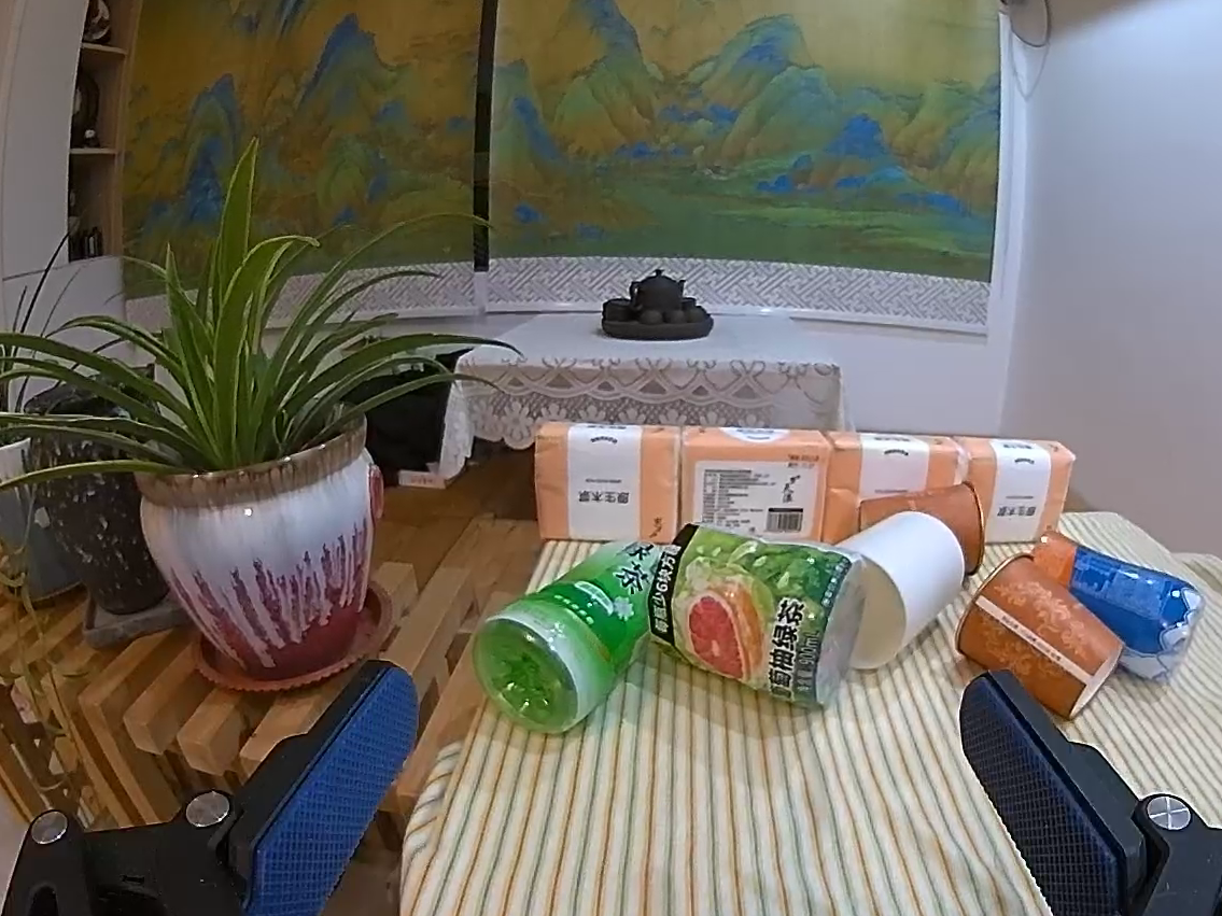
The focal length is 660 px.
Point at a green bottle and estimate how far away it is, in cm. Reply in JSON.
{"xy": [558, 648], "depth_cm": 28.7}
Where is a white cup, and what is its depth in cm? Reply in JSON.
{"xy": [911, 555], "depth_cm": 36.6}
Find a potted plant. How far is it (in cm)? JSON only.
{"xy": [241, 439], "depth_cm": 31.2}
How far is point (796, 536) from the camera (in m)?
0.518
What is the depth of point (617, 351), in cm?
124.1
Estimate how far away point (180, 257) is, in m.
1.686
